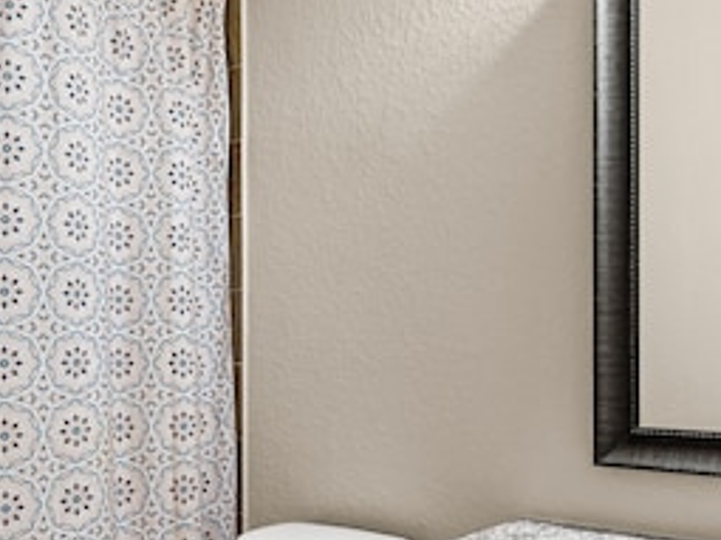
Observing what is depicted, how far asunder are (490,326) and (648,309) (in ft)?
1.09

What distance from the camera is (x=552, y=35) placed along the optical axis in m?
1.63

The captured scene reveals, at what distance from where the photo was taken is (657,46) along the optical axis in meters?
1.49

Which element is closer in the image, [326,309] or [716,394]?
[716,394]

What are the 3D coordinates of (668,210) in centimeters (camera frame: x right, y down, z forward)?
(53, -10, 145)

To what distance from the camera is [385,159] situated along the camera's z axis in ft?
6.21

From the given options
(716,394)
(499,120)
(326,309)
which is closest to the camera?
(716,394)

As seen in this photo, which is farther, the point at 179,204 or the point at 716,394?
the point at 179,204

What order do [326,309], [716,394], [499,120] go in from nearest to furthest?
[716,394], [499,120], [326,309]

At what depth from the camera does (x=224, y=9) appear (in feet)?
7.54

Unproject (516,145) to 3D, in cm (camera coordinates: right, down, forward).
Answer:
(30, -23, 167)

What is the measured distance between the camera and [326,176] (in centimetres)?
202

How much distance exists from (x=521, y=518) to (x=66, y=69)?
1347 millimetres

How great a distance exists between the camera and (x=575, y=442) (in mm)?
1541

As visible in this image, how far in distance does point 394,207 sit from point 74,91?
0.74 m

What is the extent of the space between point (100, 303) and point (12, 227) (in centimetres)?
24

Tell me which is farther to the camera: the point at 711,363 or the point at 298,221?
the point at 298,221

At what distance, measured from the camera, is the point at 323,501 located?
1.97 m

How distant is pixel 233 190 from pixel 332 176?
1.15 feet

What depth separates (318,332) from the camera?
2.02m

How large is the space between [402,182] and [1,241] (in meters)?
0.83

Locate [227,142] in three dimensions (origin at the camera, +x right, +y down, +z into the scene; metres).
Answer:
(-0.33, -0.31, 2.25)

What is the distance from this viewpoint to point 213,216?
7.20ft
